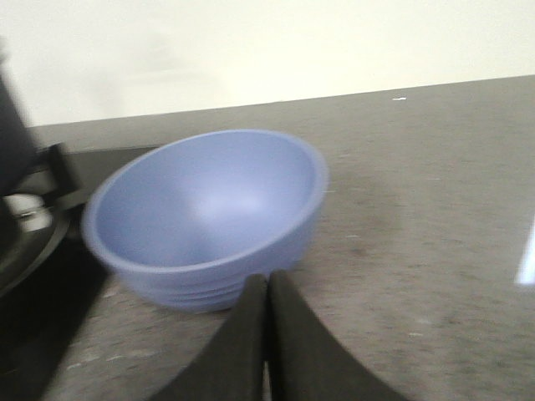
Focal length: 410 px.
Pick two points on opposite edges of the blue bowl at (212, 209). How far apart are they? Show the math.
Real size ≈ 14.2 cm
Edges: (104, 264), (322, 160)
Size in the image = √((322 − 104)² + (264 − 160)²) = 242 px
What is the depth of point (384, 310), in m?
0.252
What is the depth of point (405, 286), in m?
0.264
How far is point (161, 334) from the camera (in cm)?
26.2
